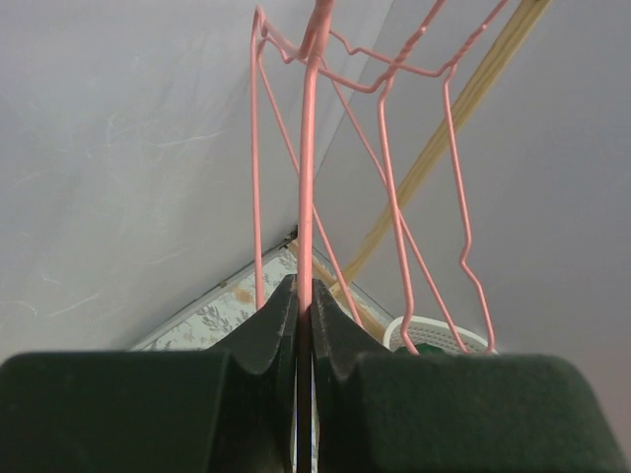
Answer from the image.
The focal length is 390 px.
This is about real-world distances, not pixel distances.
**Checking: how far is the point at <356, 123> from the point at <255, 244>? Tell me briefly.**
approx 275 mm

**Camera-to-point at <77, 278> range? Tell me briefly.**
420 mm.

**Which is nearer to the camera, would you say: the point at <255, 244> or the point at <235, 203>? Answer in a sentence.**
The point at <235, 203> is in front.

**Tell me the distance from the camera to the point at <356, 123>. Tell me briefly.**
Estimated at 653 mm.

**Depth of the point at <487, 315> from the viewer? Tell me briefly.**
Maybe 665 mm.

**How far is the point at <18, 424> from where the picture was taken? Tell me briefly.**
Around 30 mm.

